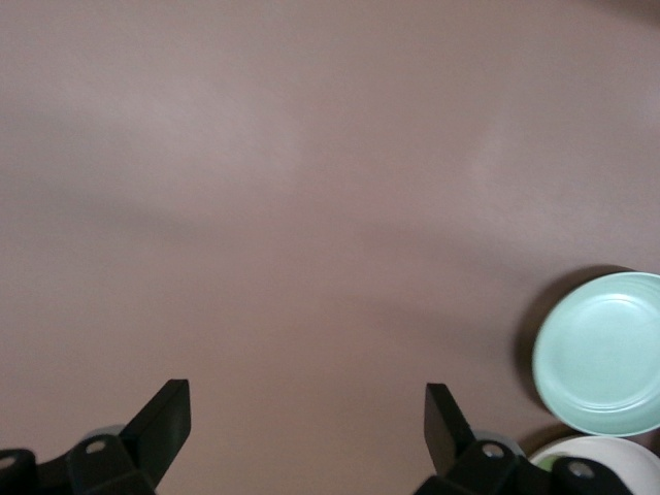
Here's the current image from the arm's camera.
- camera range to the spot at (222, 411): 49.7 cm
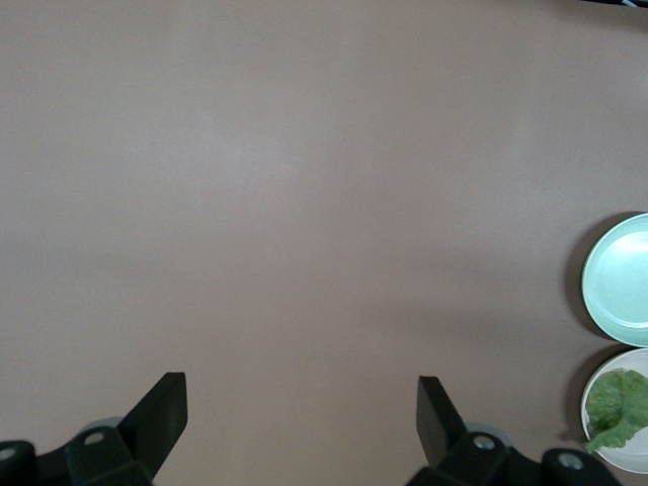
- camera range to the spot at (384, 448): 62.9 cm
